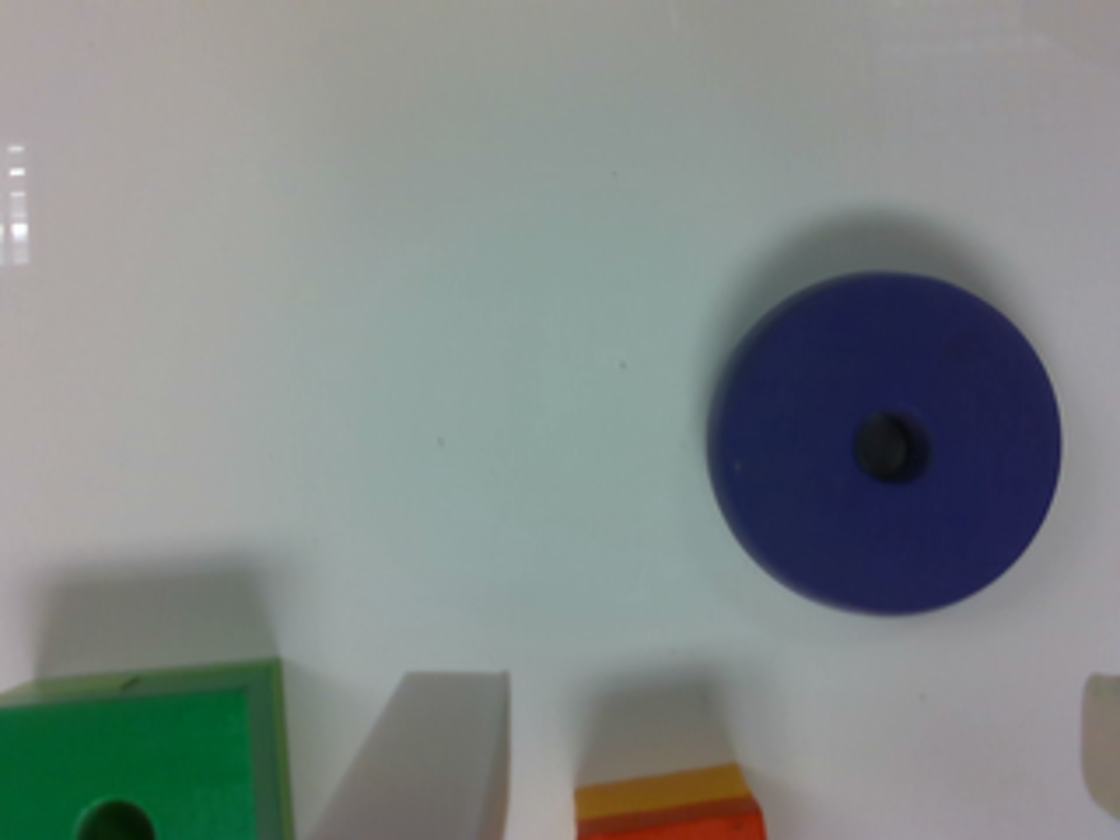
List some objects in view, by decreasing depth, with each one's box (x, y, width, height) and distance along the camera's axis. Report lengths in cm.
blue round disc: [710, 273, 350, 343]; 25.4 cm
green block: [0, 662, 290, 178]; 22.7 cm

